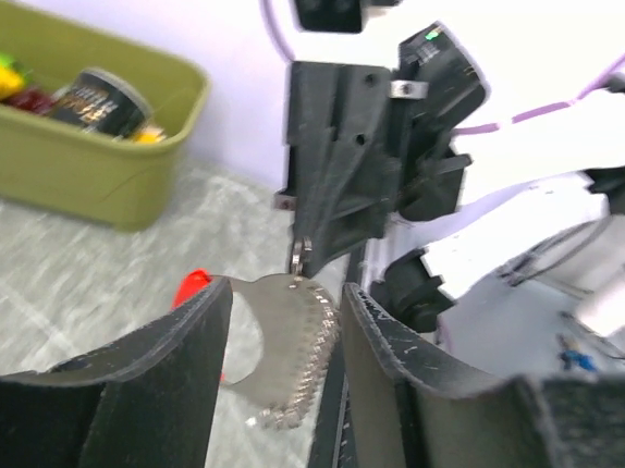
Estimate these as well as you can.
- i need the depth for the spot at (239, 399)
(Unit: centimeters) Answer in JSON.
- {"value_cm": 48.4}
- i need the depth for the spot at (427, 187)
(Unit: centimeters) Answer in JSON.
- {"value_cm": 35.3}
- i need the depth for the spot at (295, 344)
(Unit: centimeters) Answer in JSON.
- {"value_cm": 20.5}
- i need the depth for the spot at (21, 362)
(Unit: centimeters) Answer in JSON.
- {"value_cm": 42.9}
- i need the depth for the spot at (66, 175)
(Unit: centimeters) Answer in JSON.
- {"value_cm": 51.0}
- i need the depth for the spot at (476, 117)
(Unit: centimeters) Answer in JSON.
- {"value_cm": 72.2}
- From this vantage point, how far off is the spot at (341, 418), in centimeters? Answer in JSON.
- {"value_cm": 51.5}
